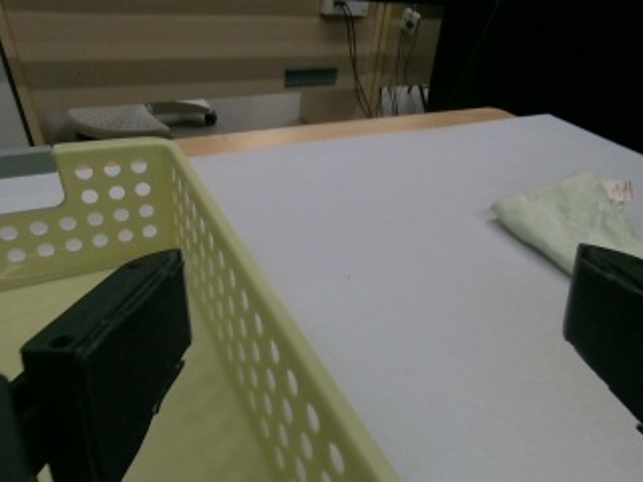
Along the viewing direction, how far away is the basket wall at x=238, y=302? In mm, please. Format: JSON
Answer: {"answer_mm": 190}
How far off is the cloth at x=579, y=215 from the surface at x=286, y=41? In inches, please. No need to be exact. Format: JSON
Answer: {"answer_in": 53}
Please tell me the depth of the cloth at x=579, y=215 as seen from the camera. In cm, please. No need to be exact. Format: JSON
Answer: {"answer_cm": 37}
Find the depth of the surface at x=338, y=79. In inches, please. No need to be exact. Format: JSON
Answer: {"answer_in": 65}
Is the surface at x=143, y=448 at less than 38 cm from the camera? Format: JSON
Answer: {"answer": true}
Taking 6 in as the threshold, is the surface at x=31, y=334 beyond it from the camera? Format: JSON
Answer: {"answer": true}
